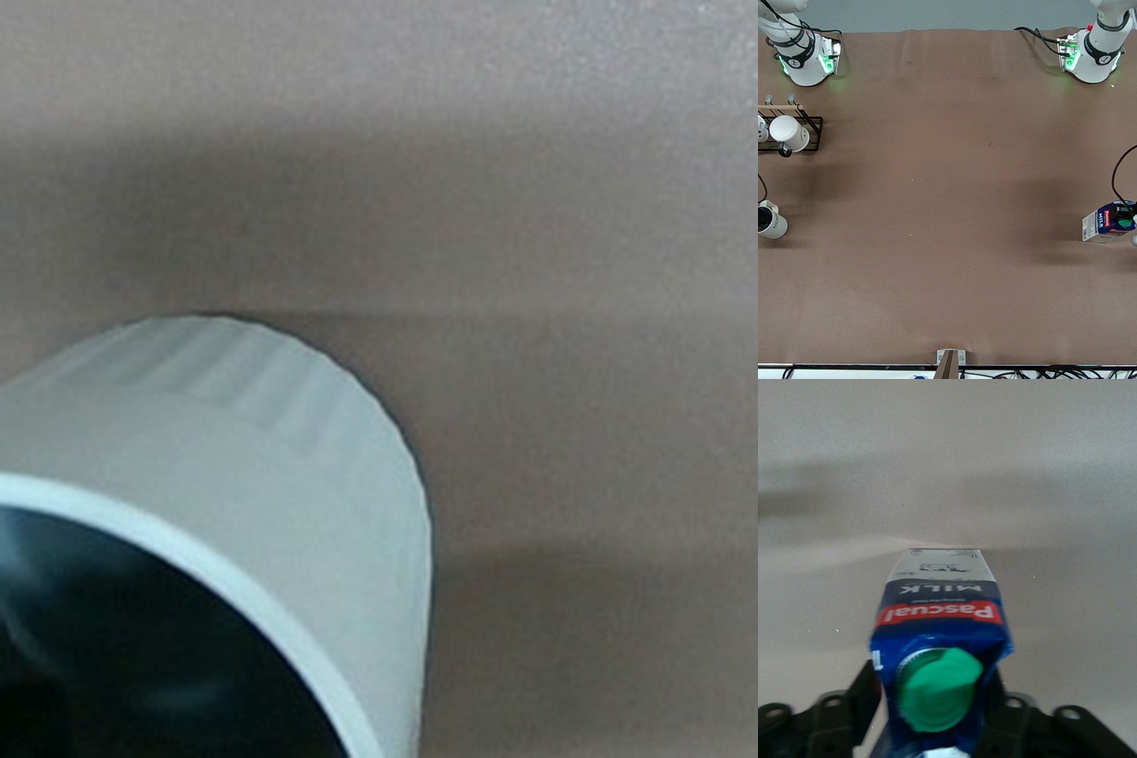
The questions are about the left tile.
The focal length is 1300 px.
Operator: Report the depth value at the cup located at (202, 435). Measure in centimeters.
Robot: ~15.6 cm
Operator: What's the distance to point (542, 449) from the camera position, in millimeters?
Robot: ~212 mm
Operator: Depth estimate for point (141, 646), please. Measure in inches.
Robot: ~8.9 in
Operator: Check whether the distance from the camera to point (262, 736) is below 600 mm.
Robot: yes
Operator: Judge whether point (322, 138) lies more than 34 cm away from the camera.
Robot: no
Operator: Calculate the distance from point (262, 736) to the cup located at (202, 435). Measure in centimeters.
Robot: ~8.8 cm
